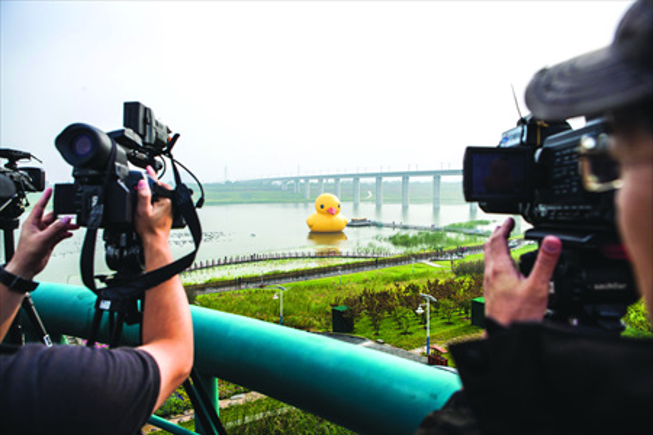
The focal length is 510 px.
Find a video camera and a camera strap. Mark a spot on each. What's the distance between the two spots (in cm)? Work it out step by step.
Video camera: pixel (559, 213), depth ≈ 73.6 cm
Camera strap: pixel (141, 283), depth ≈ 74.2 cm
Difference in the image plane ≈ 60.8 cm
Depth difference = 74.2 - 73.6 = 0.6 cm
Straight-line distance = √(difference in the image plane² + depth difference²) = √(60.8² + 0.6²) = 60.8 cm
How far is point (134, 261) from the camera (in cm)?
86.1
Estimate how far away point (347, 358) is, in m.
0.822
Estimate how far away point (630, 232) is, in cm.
47.9
